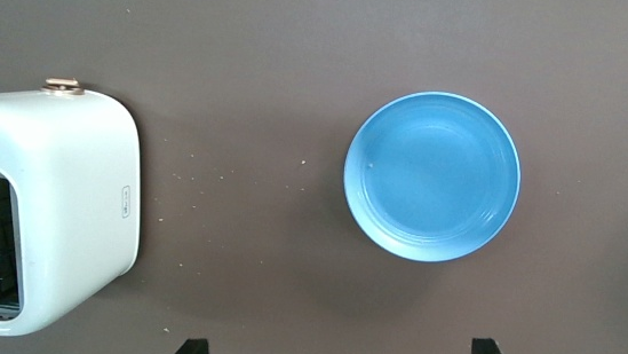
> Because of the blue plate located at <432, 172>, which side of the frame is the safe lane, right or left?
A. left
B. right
A
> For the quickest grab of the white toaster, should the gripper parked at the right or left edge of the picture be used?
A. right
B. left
B
